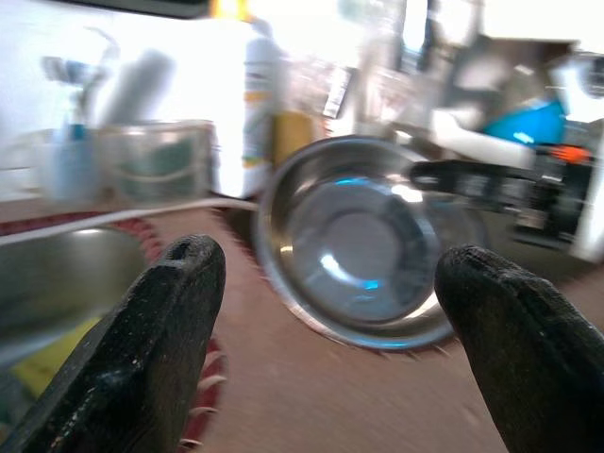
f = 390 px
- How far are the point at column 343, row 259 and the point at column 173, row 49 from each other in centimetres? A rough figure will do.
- Close to 35 cm.
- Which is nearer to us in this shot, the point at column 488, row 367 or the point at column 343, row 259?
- The point at column 488, row 367 is in front.
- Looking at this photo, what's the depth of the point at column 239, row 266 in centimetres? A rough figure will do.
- About 34 cm from the camera.
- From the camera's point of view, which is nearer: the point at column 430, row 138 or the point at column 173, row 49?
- It's the point at column 173, row 49.
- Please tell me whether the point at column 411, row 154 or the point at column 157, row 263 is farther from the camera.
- Probably the point at column 411, row 154.
